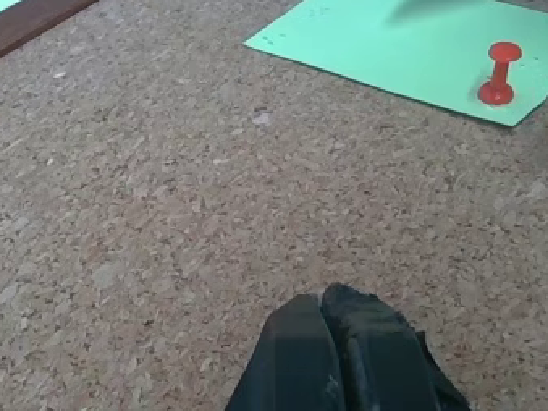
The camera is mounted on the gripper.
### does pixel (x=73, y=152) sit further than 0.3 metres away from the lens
No.

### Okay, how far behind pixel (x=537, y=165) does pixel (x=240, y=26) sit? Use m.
0.050

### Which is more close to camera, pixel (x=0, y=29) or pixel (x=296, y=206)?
pixel (x=296, y=206)

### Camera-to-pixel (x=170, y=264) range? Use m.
0.119

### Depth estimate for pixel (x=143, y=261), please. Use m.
0.120

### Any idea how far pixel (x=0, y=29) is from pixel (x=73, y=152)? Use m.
0.065

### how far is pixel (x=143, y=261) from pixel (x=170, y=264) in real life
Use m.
0.006

